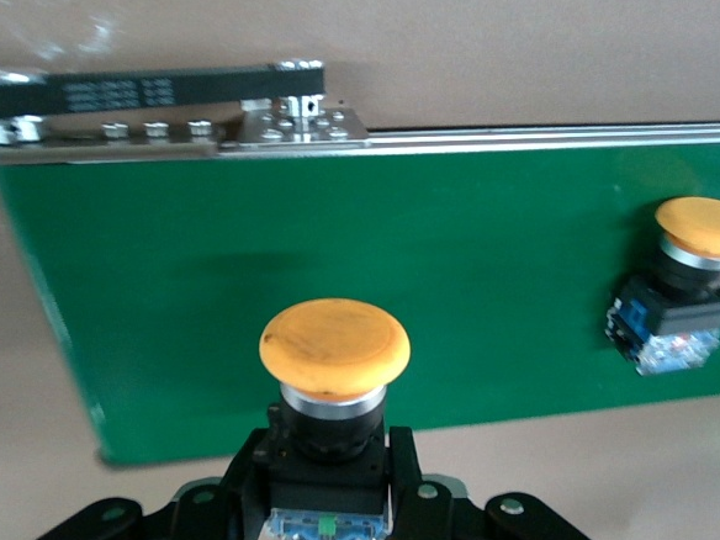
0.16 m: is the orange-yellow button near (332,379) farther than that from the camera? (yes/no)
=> no
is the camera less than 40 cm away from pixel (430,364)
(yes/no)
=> yes
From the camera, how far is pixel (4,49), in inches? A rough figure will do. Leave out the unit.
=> 8
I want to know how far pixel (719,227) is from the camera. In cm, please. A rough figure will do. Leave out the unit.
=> 19
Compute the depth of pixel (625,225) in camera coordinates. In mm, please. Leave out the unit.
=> 207
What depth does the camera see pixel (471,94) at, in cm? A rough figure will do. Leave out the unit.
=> 24
